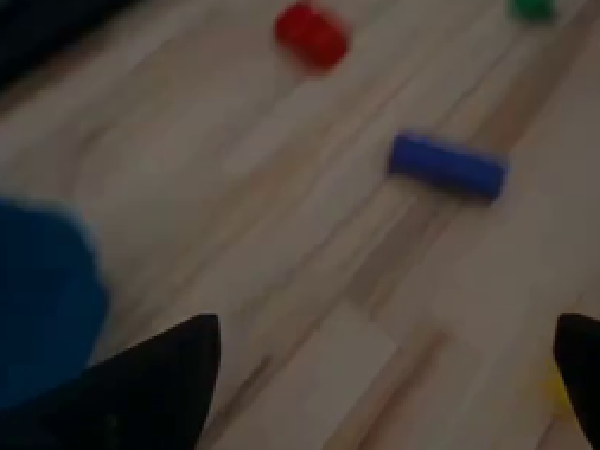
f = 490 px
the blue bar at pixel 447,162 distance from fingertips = 22.4 cm
